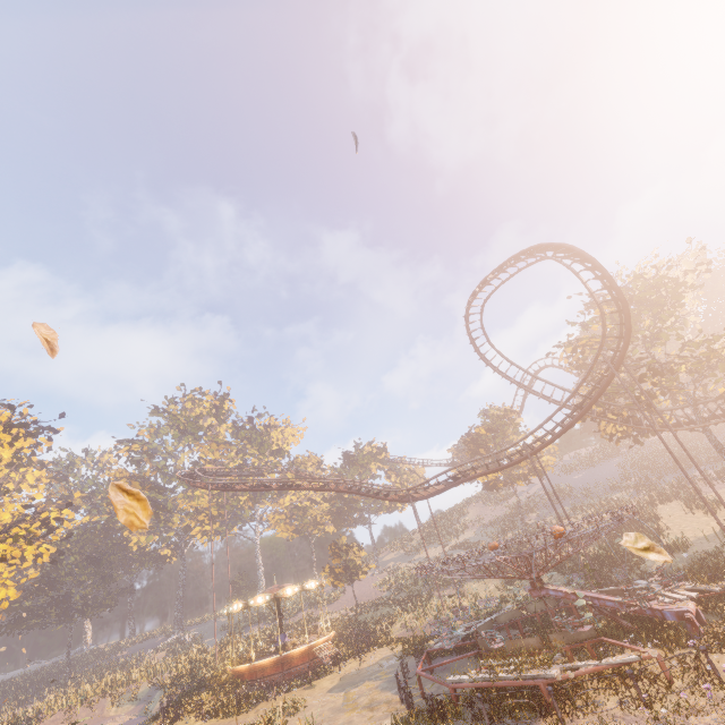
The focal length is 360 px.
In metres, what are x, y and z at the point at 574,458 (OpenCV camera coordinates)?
(42.15, 19.00, 71.94)

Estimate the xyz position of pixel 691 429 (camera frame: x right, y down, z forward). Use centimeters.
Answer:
(2593, 531, 2856)

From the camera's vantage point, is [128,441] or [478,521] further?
[128,441]

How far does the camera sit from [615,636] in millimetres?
13125

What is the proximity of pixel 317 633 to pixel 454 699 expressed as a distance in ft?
64.6

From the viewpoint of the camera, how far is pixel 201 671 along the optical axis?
30562mm

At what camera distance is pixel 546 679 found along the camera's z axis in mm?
10062

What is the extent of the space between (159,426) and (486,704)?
69527 mm

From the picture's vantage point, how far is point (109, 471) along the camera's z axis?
79312mm

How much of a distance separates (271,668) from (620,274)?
40497mm

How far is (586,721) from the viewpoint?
884cm

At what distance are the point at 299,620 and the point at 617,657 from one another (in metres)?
42.0

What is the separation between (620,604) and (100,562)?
65821 millimetres

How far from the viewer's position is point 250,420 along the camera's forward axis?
255ft

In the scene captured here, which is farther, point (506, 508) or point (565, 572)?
point (506, 508)

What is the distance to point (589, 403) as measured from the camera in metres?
24.2

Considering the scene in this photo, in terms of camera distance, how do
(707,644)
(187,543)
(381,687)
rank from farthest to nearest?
(187,543)
(381,687)
(707,644)

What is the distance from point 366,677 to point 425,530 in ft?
182

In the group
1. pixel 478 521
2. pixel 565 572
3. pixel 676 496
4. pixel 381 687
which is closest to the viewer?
pixel 381 687

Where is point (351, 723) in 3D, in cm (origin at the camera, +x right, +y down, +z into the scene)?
(-40, 1331, 1338)

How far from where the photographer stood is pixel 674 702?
8570mm

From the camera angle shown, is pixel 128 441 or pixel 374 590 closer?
pixel 374 590

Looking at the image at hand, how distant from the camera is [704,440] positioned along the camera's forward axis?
54500 mm
